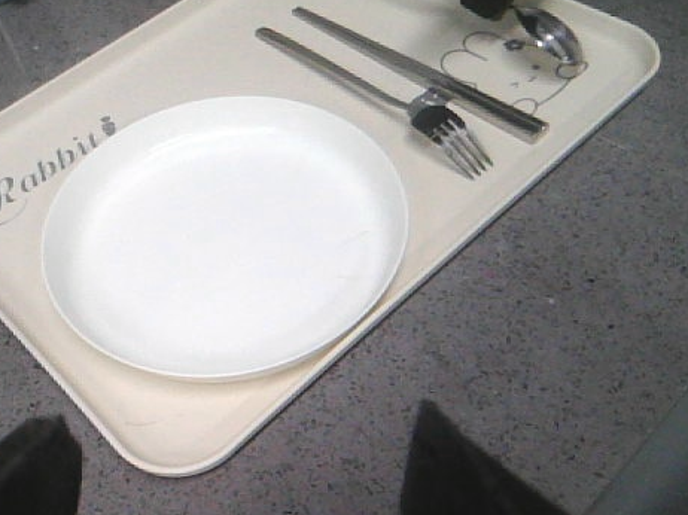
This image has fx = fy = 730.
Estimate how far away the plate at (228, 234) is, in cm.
36.5
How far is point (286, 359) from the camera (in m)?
0.318
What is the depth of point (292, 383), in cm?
32.6
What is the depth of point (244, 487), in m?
0.305
